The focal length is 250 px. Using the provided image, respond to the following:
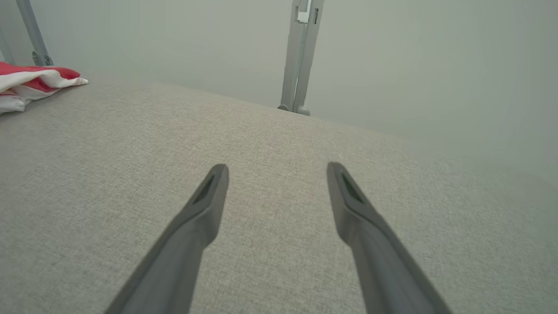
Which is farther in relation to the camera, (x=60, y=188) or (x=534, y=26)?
(x=534, y=26)

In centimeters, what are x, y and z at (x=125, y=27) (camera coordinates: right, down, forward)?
(-45.6, -38.6, 69.3)

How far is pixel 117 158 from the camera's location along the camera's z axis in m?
0.261

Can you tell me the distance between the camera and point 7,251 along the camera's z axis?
0.555 ft

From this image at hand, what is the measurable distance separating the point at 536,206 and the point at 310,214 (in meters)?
0.297

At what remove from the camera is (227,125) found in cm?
34.4

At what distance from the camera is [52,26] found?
29.53 inches

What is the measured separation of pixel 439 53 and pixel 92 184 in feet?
2.238

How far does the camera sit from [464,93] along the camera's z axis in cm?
58.7

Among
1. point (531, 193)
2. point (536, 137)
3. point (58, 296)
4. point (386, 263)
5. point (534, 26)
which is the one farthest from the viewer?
point (536, 137)

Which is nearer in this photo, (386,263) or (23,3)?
(386,263)

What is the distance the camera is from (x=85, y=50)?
2.538ft

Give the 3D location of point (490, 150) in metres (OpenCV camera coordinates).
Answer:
(0.544, -0.018, 0.643)

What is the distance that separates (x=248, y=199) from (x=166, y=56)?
66.4cm

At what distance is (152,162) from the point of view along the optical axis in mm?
263

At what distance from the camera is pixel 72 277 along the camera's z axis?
0.543 ft

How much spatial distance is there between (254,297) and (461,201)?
25.7 cm

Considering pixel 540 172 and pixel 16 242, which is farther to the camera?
pixel 540 172

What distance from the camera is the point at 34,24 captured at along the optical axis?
0.754 meters

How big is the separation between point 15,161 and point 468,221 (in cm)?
48.1

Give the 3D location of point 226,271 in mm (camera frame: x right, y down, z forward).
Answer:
(-39, 86, 186)

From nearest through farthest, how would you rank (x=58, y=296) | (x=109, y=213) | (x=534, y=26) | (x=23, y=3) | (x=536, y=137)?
(x=58, y=296), (x=109, y=213), (x=534, y=26), (x=536, y=137), (x=23, y=3)

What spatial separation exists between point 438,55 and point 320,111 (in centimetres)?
30.1
